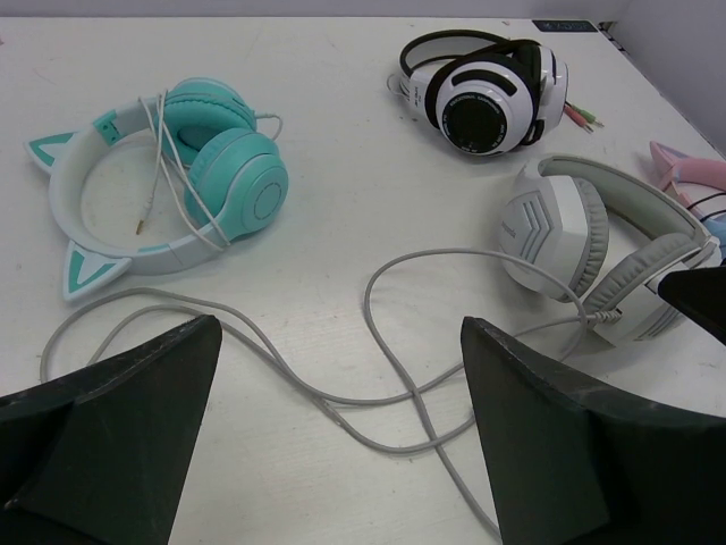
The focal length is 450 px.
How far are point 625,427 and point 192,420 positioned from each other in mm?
110

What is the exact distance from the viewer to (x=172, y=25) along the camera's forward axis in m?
0.540

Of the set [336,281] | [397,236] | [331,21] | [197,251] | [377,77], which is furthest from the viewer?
[331,21]

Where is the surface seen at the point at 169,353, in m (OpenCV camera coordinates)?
(-0.047, 0.020, 0.113)

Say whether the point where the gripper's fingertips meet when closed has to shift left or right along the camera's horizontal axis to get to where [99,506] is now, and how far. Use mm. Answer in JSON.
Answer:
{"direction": "left", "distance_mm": 43}

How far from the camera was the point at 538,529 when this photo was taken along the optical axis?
3.51 inches

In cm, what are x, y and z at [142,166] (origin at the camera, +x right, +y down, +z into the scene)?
(-19.8, -10.3, 41.3)

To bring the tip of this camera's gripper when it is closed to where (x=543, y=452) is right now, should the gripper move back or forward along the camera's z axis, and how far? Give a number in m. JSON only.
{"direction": "back", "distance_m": 0.064}

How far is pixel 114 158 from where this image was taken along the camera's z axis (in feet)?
1.359

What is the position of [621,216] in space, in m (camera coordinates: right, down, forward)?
(0.277, -0.063, 0.458)

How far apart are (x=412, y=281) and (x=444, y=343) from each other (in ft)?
0.203

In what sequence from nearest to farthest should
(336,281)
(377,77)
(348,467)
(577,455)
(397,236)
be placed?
1. (577,455)
2. (348,467)
3. (336,281)
4. (397,236)
5. (377,77)

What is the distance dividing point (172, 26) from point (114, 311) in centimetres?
39.1

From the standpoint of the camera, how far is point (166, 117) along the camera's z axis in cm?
36.5

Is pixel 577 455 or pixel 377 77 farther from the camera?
pixel 377 77

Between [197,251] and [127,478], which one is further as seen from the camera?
[197,251]

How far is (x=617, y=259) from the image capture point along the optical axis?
44.0 centimetres

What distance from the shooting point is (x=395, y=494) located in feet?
0.971

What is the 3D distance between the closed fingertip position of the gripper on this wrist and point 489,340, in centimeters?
5.1

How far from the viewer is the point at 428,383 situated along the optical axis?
33.9cm

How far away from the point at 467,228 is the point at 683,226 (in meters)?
0.201

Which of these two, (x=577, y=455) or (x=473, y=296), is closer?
(x=577, y=455)

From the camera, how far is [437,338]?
36.3 cm

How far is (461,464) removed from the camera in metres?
0.313

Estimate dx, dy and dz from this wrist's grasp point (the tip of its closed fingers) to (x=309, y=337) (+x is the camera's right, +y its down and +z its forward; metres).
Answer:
(-0.030, 0.031, 0.198)

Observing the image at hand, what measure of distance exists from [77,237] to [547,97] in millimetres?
437

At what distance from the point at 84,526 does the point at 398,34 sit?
0.653 meters
